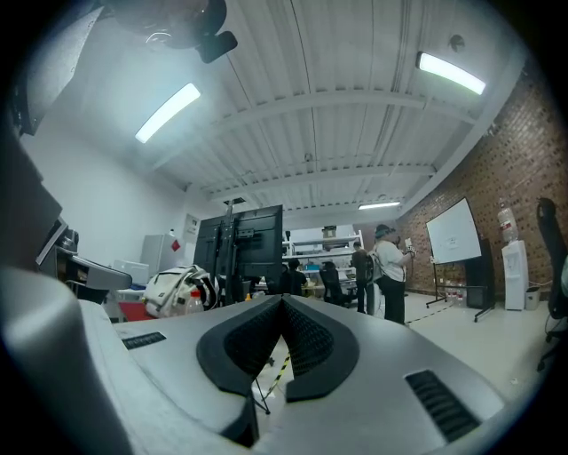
Please verify whether the lens is less than 3.6 m from the spot at (166,187). Return a boolean. true
For this image, determine the depth of the spot at (222,160). In meters, please. Number only. 2.25
Calculate the distance from the spot at (295,244) to the spot at (190,187). In meters, please. Number only. 3.22
From the camera's point of view, is the spot at (295,244) more than 2 m away? Return a boolean. true
Is the spot at (307,228) nearer the camera than the spot at (190,187) is? Return a boolean. false
Guess how far the spot at (177,235) is from the lens. In meters, please. Number only. 2.33
Length of the straight line joining the spot at (166,187) and the spot at (307,228), in meters? Number only. 3.94
